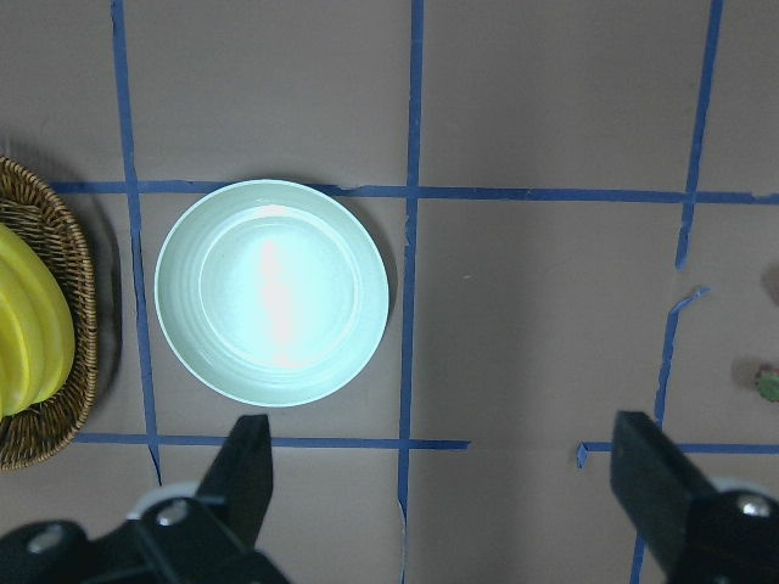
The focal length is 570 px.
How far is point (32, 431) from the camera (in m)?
0.508
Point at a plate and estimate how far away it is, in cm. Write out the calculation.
Pixel: (272, 295)
Opposite edges: (155, 293), (387, 293)
Apparent size = 387 - 155 = 232 px
Real size ≈ 19.6 cm
Depth = focal length × real size / apparent size = 570 × 19.6 / 232 = 48.2 cm
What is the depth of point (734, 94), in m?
0.469
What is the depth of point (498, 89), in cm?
46.6
